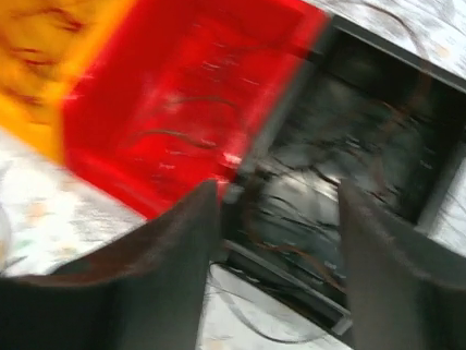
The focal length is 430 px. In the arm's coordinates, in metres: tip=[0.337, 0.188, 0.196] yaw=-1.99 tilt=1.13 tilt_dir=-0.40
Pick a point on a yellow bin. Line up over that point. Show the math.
Yellow bin: at (23, 20)
Going straight down, the gripper lands at: (290, 220)
Error right in the picture ≈ -0.218 m
Error up in the picture ≈ 0.158 m
Picture right, in the arm's axes = (cos(yaw), sin(yaw)) = (cos(-1.99), sin(-1.99)) = (-0.407, -0.913)
Picture up, in the arm's axes = (-sin(yaw), cos(yaw)) = (0.913, -0.407)
Move = error right × picture right + error up × picture up = -0.218 × (-0.407, -0.913) + 0.158 × (0.913, -0.407) = (0.233, 0.135) m
New position = tip + move = (0.337, 0.188) + (0.233, 0.135) = (0.570, 0.323) m
Distance to move = √(0.233² + 0.135²) = 0.269 m
Lined up before the move (within 0.02 m)? 0.269 ≥ 0.02, so no
